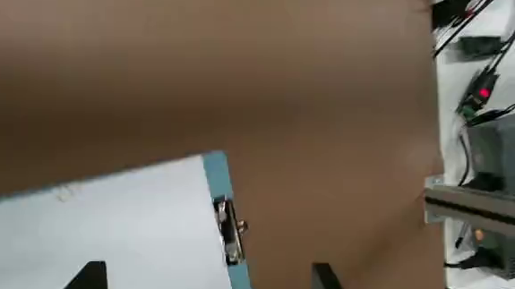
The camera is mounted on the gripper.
Need the left-right offset of the paper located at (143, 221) wrt the fingertips. (in cm) No need to be exact. Write numbers in words.
=> eleven centimetres left
how far forward along the gripper's pointing direction is the paper relative to the finger tips
(in cm) No need to be exact. Write numbers in words.
=> twenty-nine centimetres
